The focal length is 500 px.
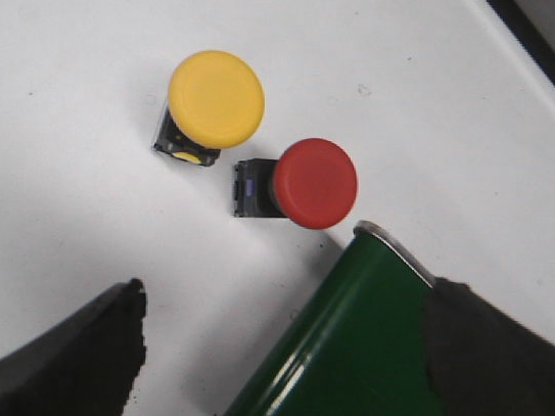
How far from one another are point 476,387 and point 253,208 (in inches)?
6.40

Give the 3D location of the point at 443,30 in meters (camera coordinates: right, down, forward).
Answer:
(0.109, -0.117, 0.328)

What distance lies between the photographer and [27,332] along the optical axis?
0.785 feet

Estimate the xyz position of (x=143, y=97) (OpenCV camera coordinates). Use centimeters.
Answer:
(-7.0, -5.7, 26.2)

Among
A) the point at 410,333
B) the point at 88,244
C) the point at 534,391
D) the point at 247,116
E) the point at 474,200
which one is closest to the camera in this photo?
the point at 534,391

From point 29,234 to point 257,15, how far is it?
0.549ft

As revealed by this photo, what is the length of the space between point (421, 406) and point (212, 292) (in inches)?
4.58

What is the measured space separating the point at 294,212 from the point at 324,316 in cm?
4.8

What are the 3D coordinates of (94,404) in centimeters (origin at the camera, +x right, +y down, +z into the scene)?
(-3.4, 3.6, 9.5)

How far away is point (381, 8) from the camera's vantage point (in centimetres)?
31.3

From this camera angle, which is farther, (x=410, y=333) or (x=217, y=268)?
(x=217, y=268)

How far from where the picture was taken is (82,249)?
0.816 feet

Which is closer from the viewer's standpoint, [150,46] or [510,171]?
[150,46]

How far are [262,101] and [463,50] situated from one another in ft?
0.63

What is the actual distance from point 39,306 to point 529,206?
311mm

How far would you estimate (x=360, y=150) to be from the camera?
0.30m

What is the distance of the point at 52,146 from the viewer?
0.25 meters

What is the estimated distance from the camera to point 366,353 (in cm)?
22.1

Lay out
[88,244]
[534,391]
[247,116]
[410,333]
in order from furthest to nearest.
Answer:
[88,244] > [410,333] > [247,116] > [534,391]

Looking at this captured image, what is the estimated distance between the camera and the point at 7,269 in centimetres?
23.8

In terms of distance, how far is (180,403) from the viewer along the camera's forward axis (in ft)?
0.84

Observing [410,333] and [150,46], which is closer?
[410,333]

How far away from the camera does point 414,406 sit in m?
0.23
